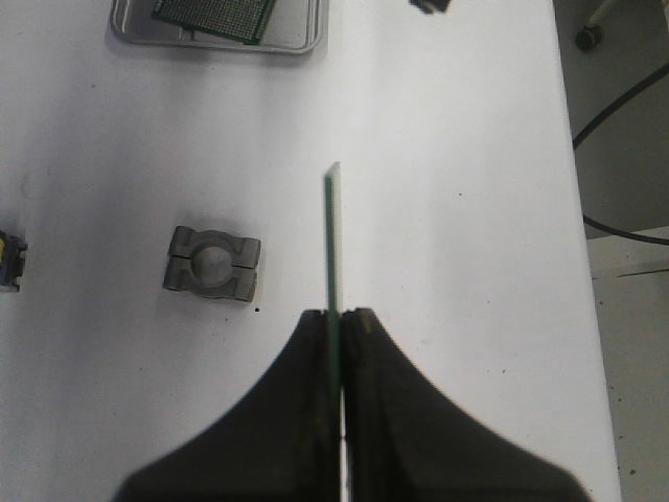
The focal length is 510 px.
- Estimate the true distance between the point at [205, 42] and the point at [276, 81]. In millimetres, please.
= 57
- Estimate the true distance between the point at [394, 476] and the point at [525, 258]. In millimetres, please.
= 291
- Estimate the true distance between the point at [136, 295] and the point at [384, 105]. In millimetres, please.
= 206
